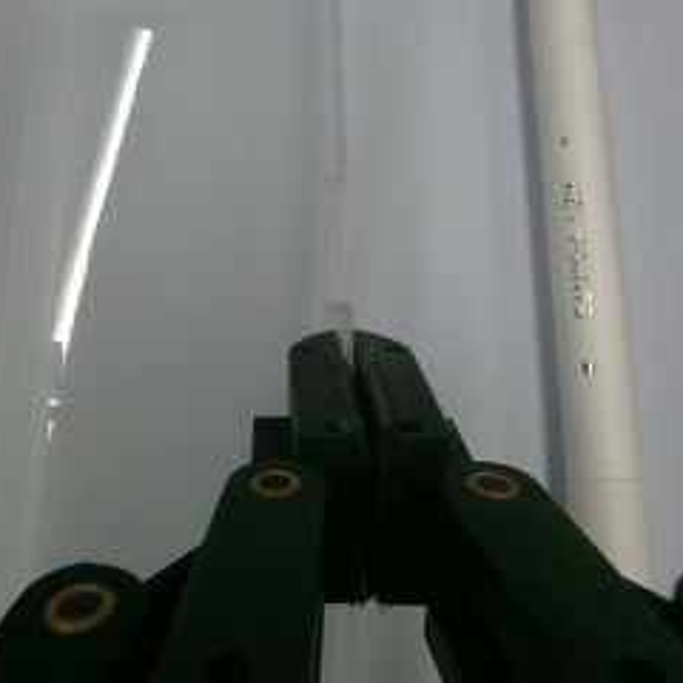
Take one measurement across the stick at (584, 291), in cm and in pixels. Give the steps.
Real span ≈ 1.3 cm
Endpoints: (552, 295), (622, 287)
Apparent span = √((622 − 552)² + (295 − 287)²) = 70 px
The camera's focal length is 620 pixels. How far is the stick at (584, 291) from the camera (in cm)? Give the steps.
Depth = focal length × real span ÷ apparent span = 620 × 1.3 ÷ 70 = 11.5 cm
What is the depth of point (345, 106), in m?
0.146
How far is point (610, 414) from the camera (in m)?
0.115
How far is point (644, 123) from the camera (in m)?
0.137
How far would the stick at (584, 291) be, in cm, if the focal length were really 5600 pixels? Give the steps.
Depth = focal length × real span ÷ apparent span = 5600 × 1.3 ÷ 70 = 104.0 cm
